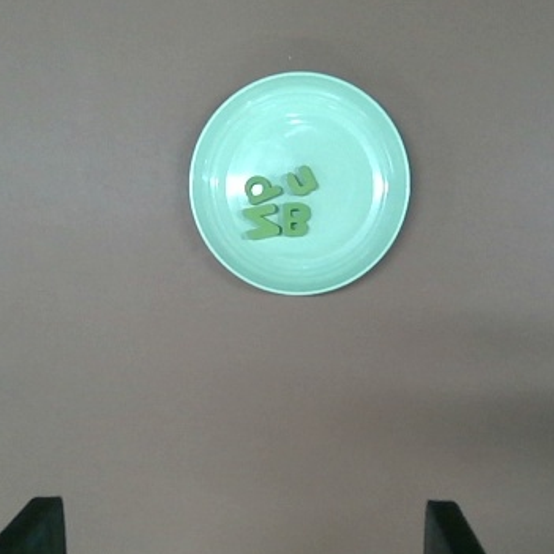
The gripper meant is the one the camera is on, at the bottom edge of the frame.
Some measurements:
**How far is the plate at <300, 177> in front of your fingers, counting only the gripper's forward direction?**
42.1 centimeters.

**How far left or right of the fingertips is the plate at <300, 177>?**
Right by 2.6 centimeters.

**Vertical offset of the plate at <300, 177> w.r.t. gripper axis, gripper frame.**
Up by 14.3 centimeters.

